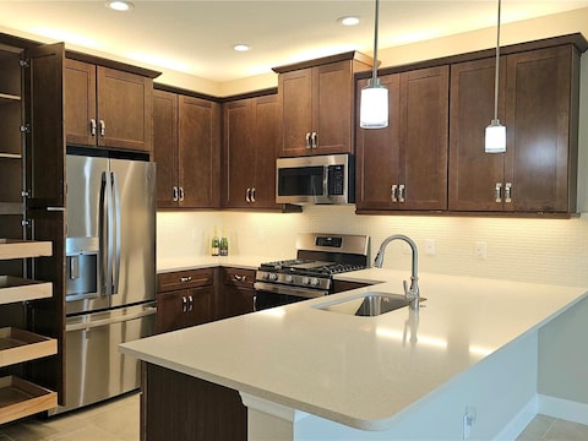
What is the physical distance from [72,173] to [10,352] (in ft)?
3.79

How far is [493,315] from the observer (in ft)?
8.11

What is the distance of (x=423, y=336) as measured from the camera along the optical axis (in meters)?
2.06

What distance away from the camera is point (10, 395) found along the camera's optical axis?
322cm

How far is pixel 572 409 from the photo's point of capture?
346 cm

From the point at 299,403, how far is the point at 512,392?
2.24m

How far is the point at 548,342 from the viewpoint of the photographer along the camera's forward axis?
3.56 m

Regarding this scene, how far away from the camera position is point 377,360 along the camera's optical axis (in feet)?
5.72

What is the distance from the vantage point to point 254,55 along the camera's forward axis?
4.37 metres

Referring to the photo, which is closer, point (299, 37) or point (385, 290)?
point (385, 290)

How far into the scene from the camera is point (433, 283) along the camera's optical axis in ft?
11.2

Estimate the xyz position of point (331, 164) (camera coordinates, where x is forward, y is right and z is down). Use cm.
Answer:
(403, 28, -42)

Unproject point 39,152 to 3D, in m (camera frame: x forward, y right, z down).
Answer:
(3.22, -1.57, -0.42)

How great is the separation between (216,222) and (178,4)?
2.43 meters

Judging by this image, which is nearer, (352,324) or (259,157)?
(352,324)

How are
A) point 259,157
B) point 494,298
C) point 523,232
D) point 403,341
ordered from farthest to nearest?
point 259,157, point 523,232, point 494,298, point 403,341

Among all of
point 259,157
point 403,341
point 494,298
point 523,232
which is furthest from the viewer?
point 259,157

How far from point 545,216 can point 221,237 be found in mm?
3005

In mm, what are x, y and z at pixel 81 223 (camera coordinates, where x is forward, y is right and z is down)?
(3444, -1405, 20)

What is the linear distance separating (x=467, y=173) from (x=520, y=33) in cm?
100

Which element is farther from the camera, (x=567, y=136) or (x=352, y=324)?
(x=567, y=136)

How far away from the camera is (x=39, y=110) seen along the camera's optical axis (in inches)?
126

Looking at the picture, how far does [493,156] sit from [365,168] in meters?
0.91
